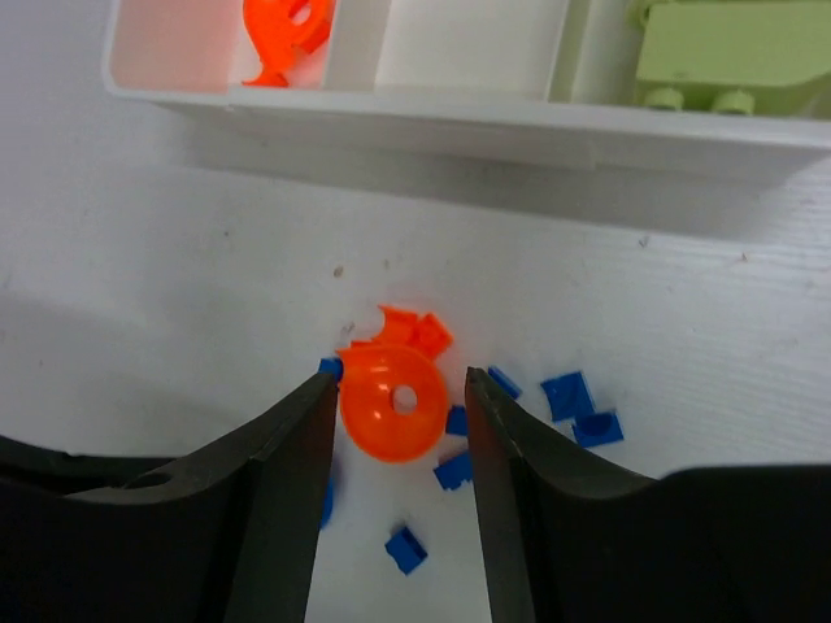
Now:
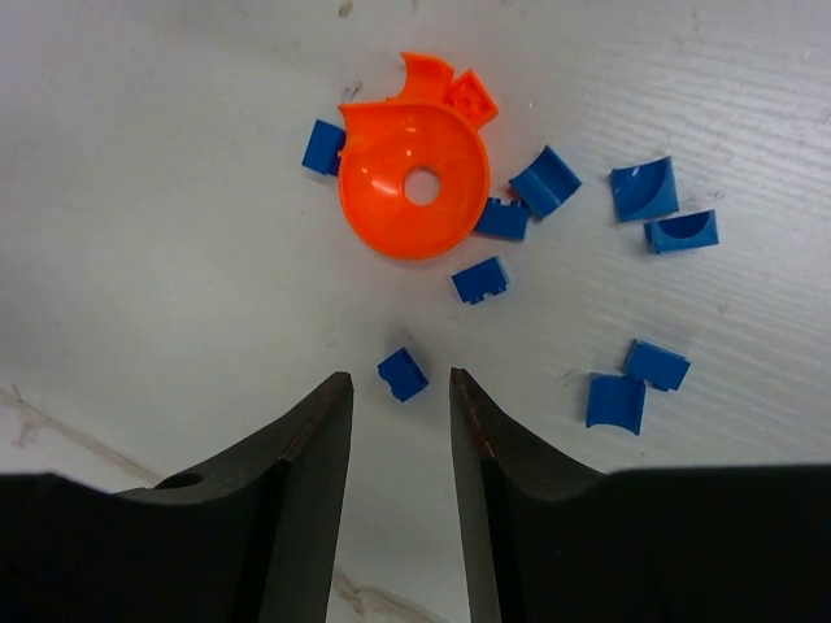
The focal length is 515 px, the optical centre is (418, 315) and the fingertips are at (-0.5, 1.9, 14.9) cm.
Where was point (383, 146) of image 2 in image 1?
[370, 377]
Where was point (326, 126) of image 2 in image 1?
[328, 363]
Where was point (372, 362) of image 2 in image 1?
[381, 542]
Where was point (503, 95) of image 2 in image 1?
[456, 327]
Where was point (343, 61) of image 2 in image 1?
[339, 308]
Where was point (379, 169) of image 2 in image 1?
[369, 394]
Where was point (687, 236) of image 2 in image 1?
[600, 434]
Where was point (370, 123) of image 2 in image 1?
[359, 362]
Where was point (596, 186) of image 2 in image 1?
[534, 391]
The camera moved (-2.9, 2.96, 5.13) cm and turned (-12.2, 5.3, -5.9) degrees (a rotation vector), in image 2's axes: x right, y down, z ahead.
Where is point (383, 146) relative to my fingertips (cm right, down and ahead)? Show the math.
Match in image 1: (370, 377)
Lens distortion: small
With the camera's turn undone = (370, 377) rotated by (12.2, -5.3, 5.9) degrees = (321, 259)
Shift in y = 259 - 146 = 113 px
Pixels from centre = 259 - 315 = -56 px
Depth = (focal length * move down - pixels from centre * move ahead) / shift = (515 * 2.96 - (-56) * 5.13) / 113 = (1524.4 - (-287.28)) / 113 = 1811.68 / 113 = 16.0 cm
Right of the camera = (x - centre x) * depth / focal length = (383 - 418) * 16.0 / 515 = -1.1 cm
Down from the camera = (y - centre y) * depth / focal length = (146 - 315) * 16.0 / 515 = -5.3 cm
Offset = (right, down, depth) - fingertips = (-1.1, -5.3, 16.0) - (-0.5, 1.9, 14.9) = (-0.6, -7.2, 1.1) cm
Between the fingers? no
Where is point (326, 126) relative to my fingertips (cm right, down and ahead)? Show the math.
Match in image 1: (328, 363)
Lens distortion: small
With the camera's turn undone = (328, 363) rotated by (12.2, -5.3, 5.9) degrees = (278, 241)
Shift in y = 241 - 126 = 115 px
Pixels from centre = 241 - 315 = -74 px
Depth = (focal length * move down - pixels from centre * move ahead) / shift = (515 * 2.96 - (-74) * 5.13) / 115 = (1524.4 - (-379.62)) / 115 = 1904.02 / 115 = 16.6 cm
Right of the camera = (x - centre x) * depth / focal length = (326 - 418) * 16.6 / 515 = -3.0 cm
Down from the camera = (y - centre y) * depth / focal length = (126 - 315) * 16.6 / 515 = -6.1 cm
Offset = (right, down, depth) - fingertips = (-3.0, -6.1, 16.6) - (-0.5, 1.9, 14.9) = (-2.5, -8.0, 1.7) cm
Between the fingers? no
